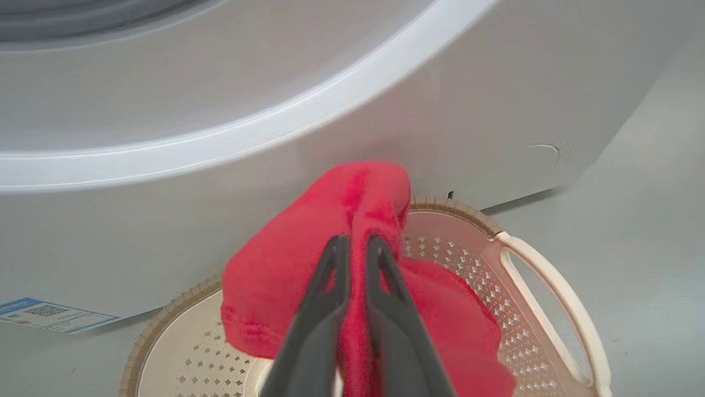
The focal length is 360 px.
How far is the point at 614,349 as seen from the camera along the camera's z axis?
36.2 centimetres

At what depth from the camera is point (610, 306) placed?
382 millimetres

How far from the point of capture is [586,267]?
40.2cm

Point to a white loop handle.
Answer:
[567, 305]

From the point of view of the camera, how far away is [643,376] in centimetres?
34.9
